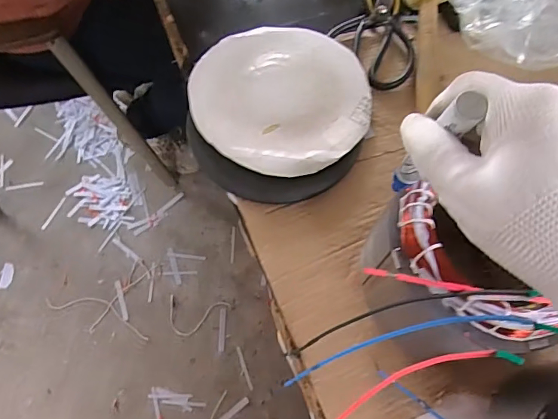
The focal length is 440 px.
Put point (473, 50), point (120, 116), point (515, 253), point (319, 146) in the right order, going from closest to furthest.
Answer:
point (515, 253) → point (319, 146) → point (473, 50) → point (120, 116)

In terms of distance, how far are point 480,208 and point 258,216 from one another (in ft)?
1.00

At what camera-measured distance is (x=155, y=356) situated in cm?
116.7

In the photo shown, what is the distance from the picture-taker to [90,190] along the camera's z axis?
1.39m

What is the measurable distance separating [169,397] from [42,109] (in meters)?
1.05

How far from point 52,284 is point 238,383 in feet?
2.00

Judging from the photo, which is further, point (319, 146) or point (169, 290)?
point (169, 290)

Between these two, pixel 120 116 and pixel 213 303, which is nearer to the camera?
pixel 120 116

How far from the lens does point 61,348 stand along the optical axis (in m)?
1.18

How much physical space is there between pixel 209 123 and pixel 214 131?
0.041ft

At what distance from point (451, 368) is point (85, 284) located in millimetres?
1110

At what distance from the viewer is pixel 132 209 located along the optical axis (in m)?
1.36

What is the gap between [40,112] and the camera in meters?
1.49

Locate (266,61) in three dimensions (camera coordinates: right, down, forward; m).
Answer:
(-0.016, -0.182, 0.538)

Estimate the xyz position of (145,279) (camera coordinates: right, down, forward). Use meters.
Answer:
(-0.385, 0.203, 1.262)

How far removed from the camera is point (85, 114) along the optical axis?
1.50 m

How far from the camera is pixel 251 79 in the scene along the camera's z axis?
0.52 meters

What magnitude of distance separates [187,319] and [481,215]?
44.24 inches

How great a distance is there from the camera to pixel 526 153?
0.17 metres

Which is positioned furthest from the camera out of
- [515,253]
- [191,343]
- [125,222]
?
[125,222]

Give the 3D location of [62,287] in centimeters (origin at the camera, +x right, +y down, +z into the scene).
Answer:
(-62.3, 22.4, 125.7)

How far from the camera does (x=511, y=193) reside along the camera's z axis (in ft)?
0.57
